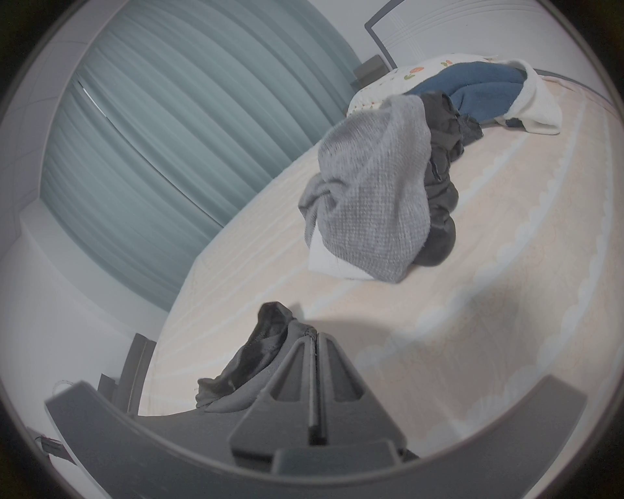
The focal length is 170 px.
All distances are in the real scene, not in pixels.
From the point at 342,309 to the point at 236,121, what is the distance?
4.482ft

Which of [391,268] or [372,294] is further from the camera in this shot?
[372,294]

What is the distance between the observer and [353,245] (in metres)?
0.13

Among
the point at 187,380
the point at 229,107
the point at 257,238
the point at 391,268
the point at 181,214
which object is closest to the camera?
the point at 391,268

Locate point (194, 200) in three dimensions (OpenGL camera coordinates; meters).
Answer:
(-0.961, 0.408, -1.184)

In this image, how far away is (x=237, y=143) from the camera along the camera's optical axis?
1.04 m

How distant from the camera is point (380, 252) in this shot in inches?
4.74

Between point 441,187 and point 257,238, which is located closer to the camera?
point 441,187

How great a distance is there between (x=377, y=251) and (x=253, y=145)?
1.32m

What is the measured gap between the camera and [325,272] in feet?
0.63

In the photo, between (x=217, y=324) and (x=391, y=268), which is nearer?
(x=391, y=268)

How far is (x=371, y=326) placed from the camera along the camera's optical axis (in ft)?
0.45

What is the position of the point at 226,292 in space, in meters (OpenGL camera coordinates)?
(-0.213, -0.105, -0.386)

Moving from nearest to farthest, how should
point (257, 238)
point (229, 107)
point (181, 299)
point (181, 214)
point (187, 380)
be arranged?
point (187, 380) < point (257, 238) < point (181, 299) < point (229, 107) < point (181, 214)

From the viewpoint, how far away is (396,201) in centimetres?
11.5

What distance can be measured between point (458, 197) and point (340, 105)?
54.80 inches

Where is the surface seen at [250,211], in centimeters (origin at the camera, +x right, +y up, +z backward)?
(-30.6, 19.0, -79.8)

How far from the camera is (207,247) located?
111.8 centimetres

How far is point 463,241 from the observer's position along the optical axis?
0.403 feet

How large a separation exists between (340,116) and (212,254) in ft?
4.39

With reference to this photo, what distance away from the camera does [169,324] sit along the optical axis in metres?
0.67

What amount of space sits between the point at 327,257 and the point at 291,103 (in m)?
1.33

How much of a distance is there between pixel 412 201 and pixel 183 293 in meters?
1.13
